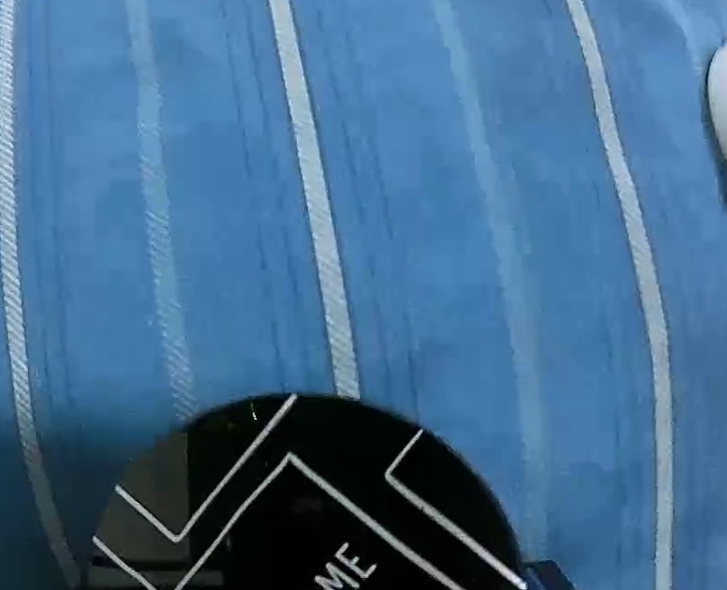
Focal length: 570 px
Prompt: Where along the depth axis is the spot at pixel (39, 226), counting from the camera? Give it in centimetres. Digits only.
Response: 8.8

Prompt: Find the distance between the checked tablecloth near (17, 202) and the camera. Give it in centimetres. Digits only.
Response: not in this picture

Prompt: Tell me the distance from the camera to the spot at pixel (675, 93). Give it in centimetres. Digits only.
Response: 10.0

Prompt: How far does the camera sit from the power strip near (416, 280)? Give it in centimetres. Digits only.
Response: power strip not visible

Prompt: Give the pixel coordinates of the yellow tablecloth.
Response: not in frame

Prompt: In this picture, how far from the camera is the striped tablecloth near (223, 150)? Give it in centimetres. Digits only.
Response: 9.1

